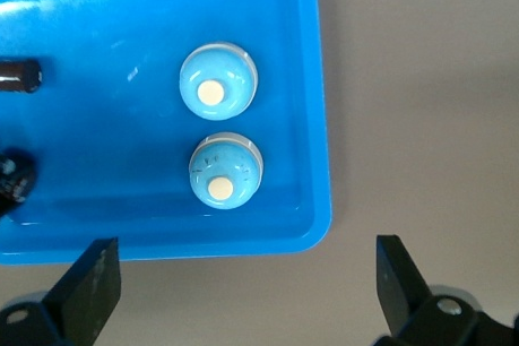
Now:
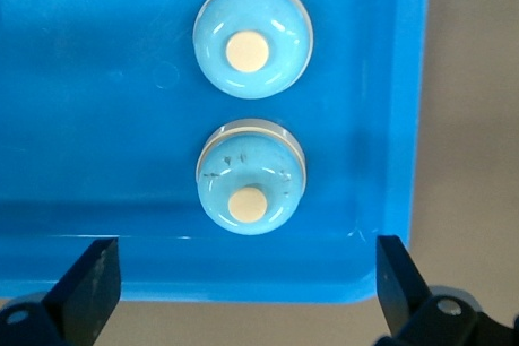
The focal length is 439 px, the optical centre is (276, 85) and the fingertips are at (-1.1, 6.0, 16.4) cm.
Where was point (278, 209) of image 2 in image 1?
[242, 190]
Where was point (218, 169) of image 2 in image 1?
[201, 166]
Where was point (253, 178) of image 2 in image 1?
[222, 171]
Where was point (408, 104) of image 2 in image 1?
[318, 115]
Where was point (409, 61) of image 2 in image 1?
[315, 89]
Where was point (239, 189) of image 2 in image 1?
[214, 179]
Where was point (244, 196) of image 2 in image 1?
[218, 183]
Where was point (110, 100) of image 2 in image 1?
[130, 126]
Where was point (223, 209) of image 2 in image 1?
[206, 193]
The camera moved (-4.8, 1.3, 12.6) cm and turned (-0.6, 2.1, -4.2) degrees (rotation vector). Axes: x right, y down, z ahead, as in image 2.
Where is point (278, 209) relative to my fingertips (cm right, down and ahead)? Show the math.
Match in image 1: (242, 190)
Lens distortion: small
Corrected for the turn = (242, 190) rotated by (0.6, -2.1, 4.2) degrees = (218, 182)
Disparity in x = 218 − 278 = -60 px
Pixels from centre = 218 − 276 = -58 px
Depth = (focal length × move right − pixels from centre × move ahead) / disparity = (439 × (-4.8) − (-58) × 12.6) / (-60) = (-2107.2 − (-730.8)) / (-60) = -1376.4 / (-60) = 22.9 cm
Right of the camera = (x − centre x) × depth / focal length = (278 − 276) × 22.9 / 439 = 0.1 cm
Down from the camera = (y − centre y) × depth / focal length = (209 − 85) × 22.9 / 439 = 6.5 cm
From the fingertips = (right, down, depth) − fingertips = (0.1, 6.5, 22.9) − (-1.1, 6.0, 16.4) = (1.2, 0.5, 6.5) cm
Is that point where the fingertips would close? no
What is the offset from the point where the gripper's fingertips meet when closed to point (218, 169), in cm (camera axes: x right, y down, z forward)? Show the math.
Match in image 1: (201, 166)
Lens distortion: small
Corrected for the turn = (201, 166) rotated by (0.6, -2.1, 4.2) degrees = (179, 155)
Disparity in x = 179 − 218 = -39 px
Pixels from centre = 179 − 276 = -97 px
Depth = (focal length × move right − pixels from centre × move ahead) / disparity = (439 × (-4.8) − (-97) × 12.6) / (-39) = (-2107.2 − (-1222.2)) / (-39) = -885 / (-39) = 22.7 cm
Right of the camera = (x − centre x) × depth / focal length = (218 − 276) × 22.7 / 439 = -3.0 cm
Down from the camera = (y − centre y) × depth / focal length = (169 − 85) × 22.7 / 439 = 4.3 cm
From the fingertips = (right, down, depth) − fingertips = (-3.0, 4.3, 22.7) − (-1.1, 6.0, 16.4) = (-1.9, -1.7, 6.3) cm
Is that point where the fingertips would close? no
